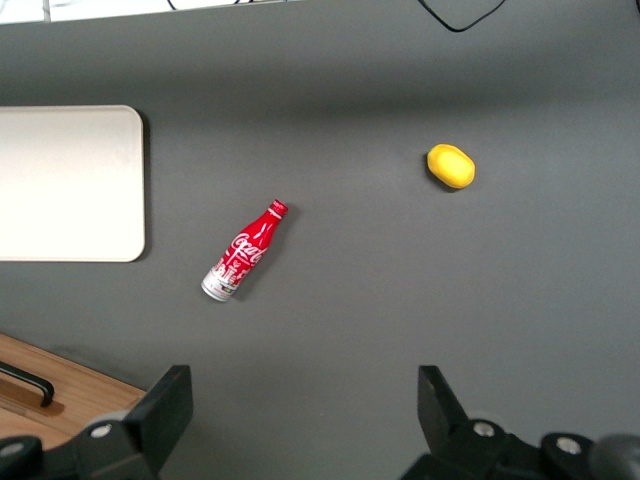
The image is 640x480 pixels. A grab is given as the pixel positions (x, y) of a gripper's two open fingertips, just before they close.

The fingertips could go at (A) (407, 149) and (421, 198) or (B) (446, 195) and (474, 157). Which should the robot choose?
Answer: B

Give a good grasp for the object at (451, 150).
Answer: [[435, 184], [462, 148]]

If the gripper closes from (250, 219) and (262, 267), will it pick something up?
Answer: Yes

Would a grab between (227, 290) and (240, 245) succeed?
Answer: No

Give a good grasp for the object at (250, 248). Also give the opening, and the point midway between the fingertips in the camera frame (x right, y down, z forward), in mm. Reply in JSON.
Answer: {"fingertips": [[232, 235], [264, 262]], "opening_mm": 71, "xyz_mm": [-127, 15, 642]}

